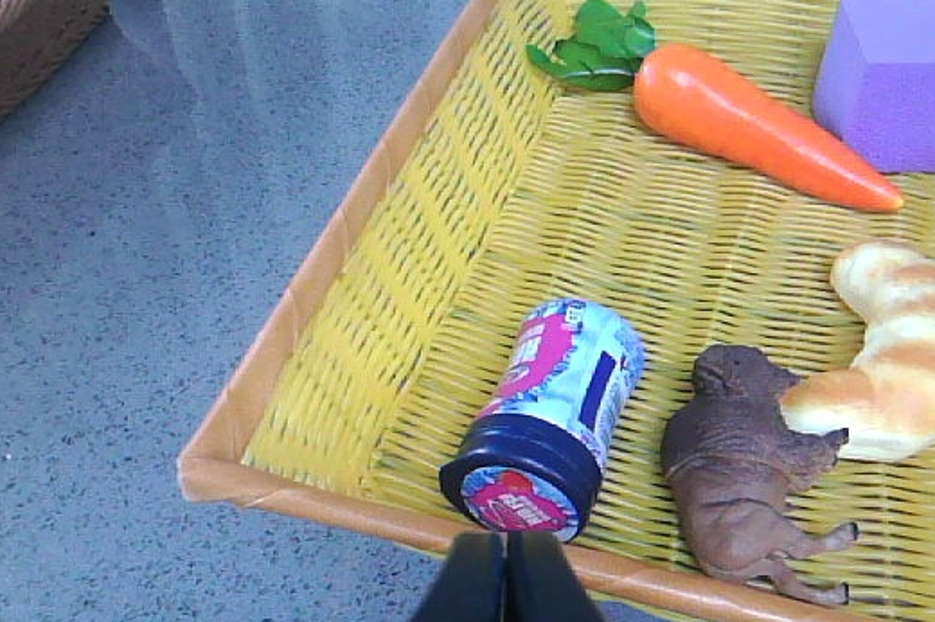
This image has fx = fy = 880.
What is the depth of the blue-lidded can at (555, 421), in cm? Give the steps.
Actual span: about 4.0 cm
Edges: (497, 390), (606, 449)
Span in pixels = sqrt((606 - 497)^2 + (449 - 390)^2) = 124 px
Distance from the camera = focal length * actual span / span in pixels = 880 * 4.0 / 124 = 28.4 cm
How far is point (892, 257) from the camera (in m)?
0.356
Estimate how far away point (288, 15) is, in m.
0.532
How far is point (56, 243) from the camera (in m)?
0.408
